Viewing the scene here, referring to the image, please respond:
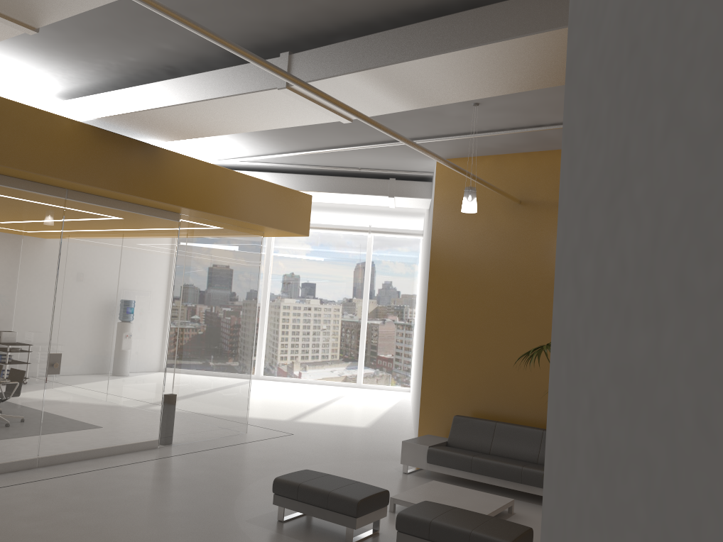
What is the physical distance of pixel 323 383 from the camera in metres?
17.5

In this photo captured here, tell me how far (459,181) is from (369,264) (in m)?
8.45

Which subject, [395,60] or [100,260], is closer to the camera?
[395,60]

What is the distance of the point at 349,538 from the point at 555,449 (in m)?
4.75

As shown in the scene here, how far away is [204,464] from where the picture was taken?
26.3 ft

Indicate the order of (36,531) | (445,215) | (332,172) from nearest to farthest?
(36,531) < (445,215) < (332,172)

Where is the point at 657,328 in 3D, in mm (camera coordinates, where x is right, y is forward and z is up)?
(403, 857, -79)

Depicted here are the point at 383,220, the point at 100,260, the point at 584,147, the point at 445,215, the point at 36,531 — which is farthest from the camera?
the point at 383,220

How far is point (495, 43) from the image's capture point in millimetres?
4514

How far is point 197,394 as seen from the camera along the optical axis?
9.28 meters

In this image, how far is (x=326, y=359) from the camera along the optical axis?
17.6 m

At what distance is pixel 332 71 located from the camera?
5.30m

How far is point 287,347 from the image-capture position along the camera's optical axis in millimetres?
17715

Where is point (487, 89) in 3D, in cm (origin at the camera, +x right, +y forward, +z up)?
(108, 537, 155)

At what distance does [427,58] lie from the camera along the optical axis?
15.8 feet

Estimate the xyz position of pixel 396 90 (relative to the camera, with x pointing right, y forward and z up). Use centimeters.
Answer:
(31, 552, 158)

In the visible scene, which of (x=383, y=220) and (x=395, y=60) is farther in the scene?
(x=383, y=220)

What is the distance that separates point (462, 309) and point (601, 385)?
8.18m

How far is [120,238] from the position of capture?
816 cm

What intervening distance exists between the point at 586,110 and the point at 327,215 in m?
14.9

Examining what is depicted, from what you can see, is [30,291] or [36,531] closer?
[36,531]

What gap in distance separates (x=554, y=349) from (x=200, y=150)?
31.2 ft

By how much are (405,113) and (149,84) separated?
2920 millimetres
